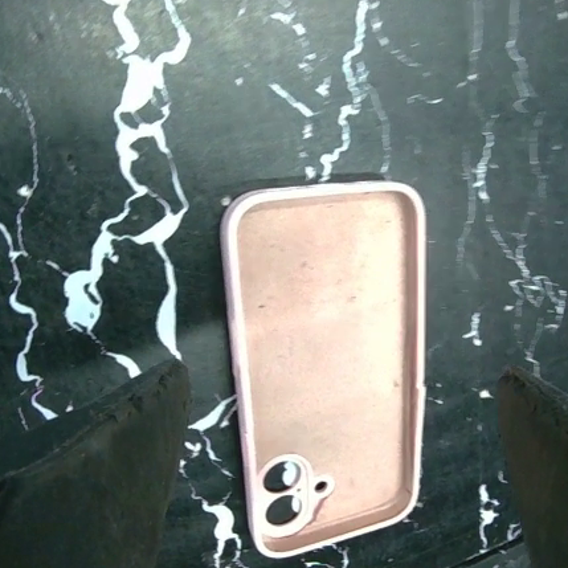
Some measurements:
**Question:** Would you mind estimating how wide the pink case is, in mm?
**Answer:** Approximately 79 millimetres.

